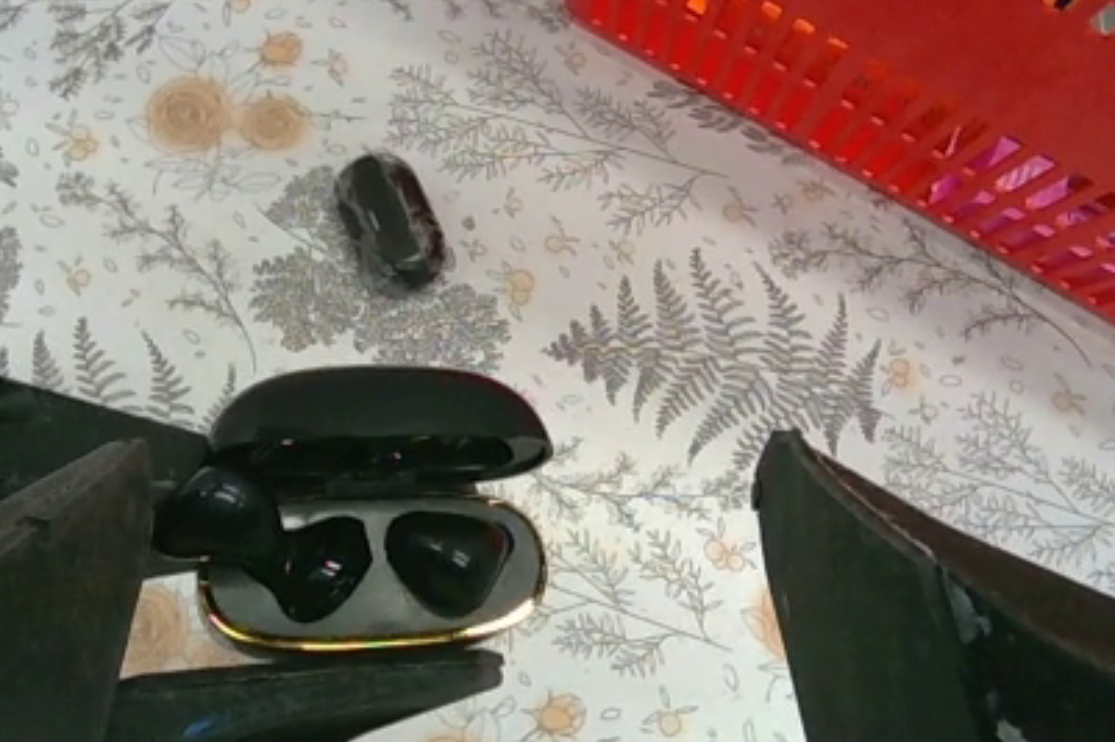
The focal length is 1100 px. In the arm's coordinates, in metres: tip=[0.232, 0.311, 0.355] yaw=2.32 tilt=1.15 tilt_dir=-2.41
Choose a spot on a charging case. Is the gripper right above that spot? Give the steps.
Charging case: pixel (382, 437)
Going straight down, the gripper lands at: (452, 491)
Gap right in the image ≈ -0.010 m
Gap up in the image ≈ 0.007 m
Image right, in the arm's axes = (cos(yaw), sin(yaw)) = (cos(2.32), sin(2.32)) = (-0.681, 0.732)
Image up, in the arm's axes = (-sin(yaw), cos(yaw)) = (-0.732, -0.681)
Move = gap right * image right + gap up * image up = -0.010 * (-0.681, 0.732) + 0.007 * (-0.732, -0.681) = (0.002, -0.012) m
New position = tip + move = (0.232, 0.311) + (0.002, -0.012) = (0.234, 0.299) m
Length of the move = sqrt(0.002^2 + (-0.012)^2) = 0.012 m
Lined up (within 0.02 m)? 0.012 < 0.02, so yes
